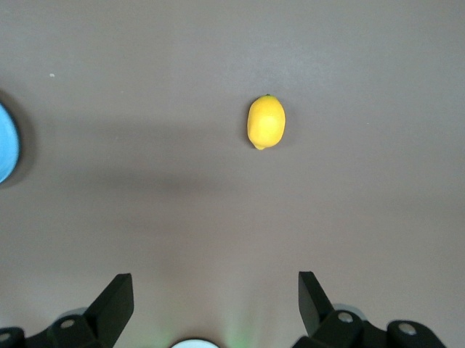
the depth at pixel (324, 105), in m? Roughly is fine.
Its depth is about 0.49 metres.

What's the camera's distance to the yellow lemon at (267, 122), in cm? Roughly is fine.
I'd estimate 45 centimetres.

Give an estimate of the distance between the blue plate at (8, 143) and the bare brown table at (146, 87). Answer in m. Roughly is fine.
Close to 0.26 metres.

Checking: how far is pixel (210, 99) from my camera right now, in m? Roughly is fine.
Its depth is about 0.48 metres.

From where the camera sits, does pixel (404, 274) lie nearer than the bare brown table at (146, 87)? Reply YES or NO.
NO

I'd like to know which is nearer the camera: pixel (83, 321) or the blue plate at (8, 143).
Pixel (83, 321) is in front.

